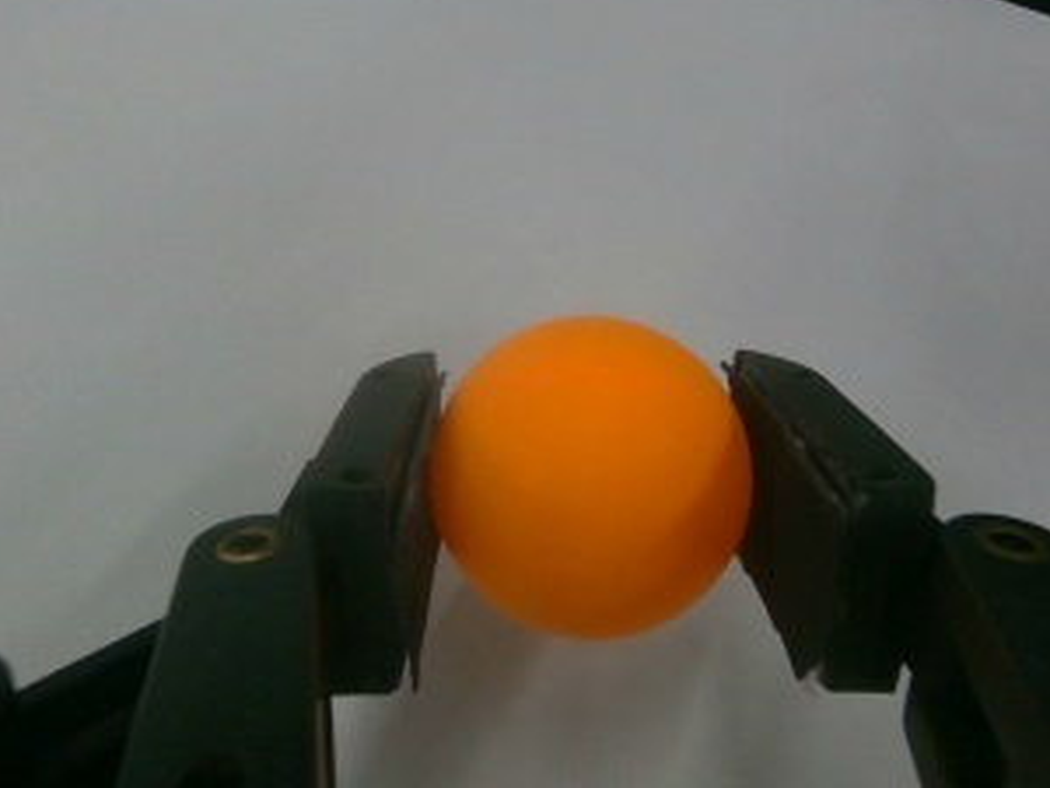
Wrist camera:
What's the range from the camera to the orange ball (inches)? 2.7 inches
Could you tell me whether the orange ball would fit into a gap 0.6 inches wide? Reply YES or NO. NO
